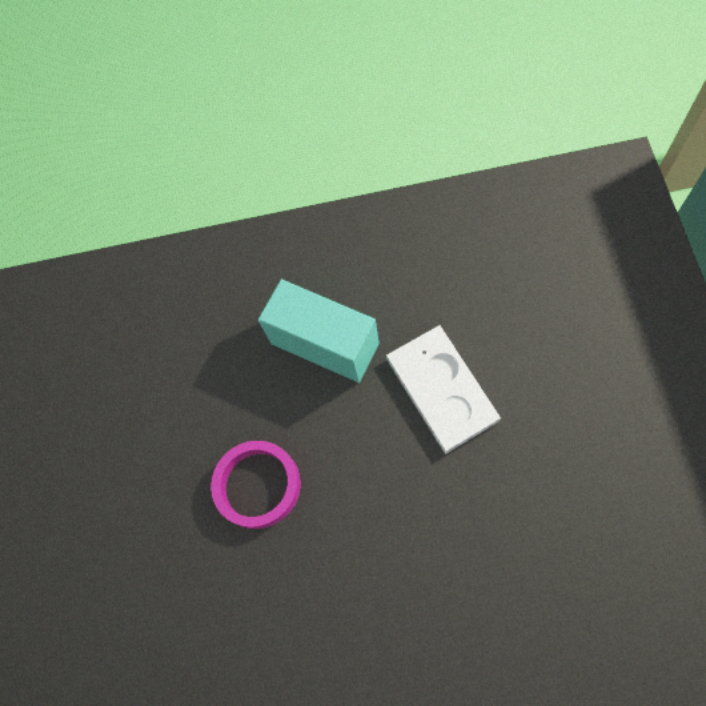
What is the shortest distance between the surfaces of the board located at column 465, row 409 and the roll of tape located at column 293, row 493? 15.7 cm
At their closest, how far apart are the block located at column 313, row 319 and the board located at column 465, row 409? 1.8 cm
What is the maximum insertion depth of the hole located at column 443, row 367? 0.9 cm
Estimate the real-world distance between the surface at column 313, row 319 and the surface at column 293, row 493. 19.8 cm
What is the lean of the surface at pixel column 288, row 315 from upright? 90 deg
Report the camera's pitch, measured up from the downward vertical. 20 deg
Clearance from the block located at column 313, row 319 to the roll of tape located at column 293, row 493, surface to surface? 11.2 cm
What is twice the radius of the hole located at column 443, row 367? 3.8 cm
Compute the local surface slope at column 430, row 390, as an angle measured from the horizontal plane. 0 deg
